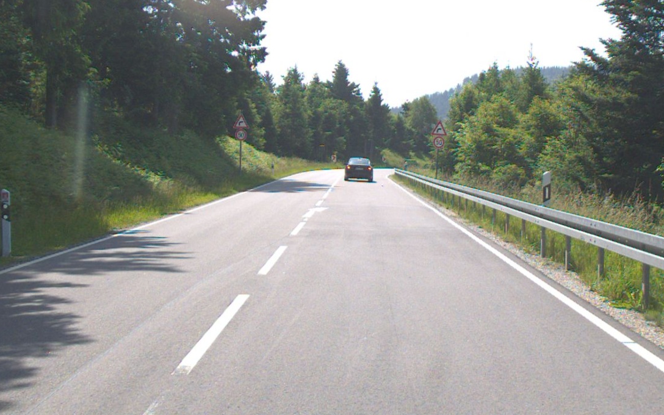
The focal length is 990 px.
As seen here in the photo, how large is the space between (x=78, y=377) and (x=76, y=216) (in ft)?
50.0

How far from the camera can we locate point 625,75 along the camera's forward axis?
34328 mm

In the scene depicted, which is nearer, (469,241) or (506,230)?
(469,241)

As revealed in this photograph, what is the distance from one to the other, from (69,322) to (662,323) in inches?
220

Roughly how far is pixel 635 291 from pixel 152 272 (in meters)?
6.19

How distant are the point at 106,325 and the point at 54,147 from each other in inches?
835

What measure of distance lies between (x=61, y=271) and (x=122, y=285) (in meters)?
2.03

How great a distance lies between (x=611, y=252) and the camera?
43.0 ft

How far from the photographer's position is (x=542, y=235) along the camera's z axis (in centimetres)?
1743

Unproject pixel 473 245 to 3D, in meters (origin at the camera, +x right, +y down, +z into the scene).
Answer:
(2.54, 0.63, 17.62)

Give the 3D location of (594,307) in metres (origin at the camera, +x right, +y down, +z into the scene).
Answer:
(2.74, 0.99, 10.20)

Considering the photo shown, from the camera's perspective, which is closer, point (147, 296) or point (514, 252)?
point (147, 296)

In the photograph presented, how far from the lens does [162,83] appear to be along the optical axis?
50907 mm

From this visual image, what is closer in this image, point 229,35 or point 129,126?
point 129,126

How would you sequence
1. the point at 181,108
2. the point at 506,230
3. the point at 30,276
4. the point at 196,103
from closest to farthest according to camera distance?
the point at 30,276 → the point at 506,230 → the point at 181,108 → the point at 196,103

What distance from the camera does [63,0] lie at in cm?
2706

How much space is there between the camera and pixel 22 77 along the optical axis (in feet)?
133

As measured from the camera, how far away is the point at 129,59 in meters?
50.8

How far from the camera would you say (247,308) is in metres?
9.94

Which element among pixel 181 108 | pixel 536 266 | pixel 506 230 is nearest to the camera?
pixel 536 266

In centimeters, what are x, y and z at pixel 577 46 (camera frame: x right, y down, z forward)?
(897, -561, 3540)

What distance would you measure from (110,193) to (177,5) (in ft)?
86.3

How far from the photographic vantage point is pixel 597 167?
34200 mm
